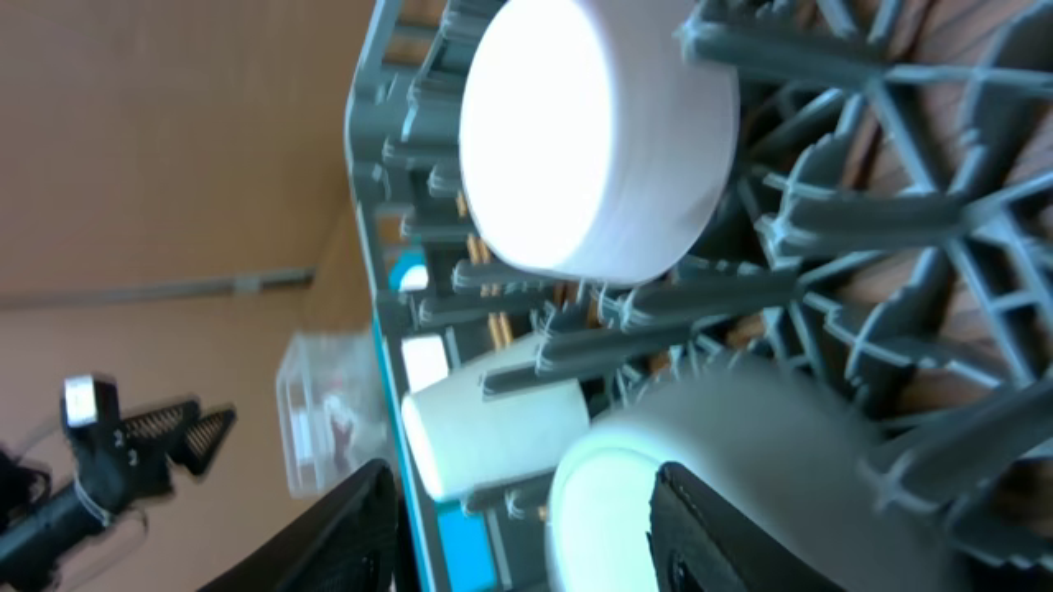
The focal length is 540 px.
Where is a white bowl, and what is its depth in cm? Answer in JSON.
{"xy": [601, 122], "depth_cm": 15.2}
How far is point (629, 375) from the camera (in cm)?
25.8
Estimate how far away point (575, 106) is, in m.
0.160
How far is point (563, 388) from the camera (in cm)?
26.8
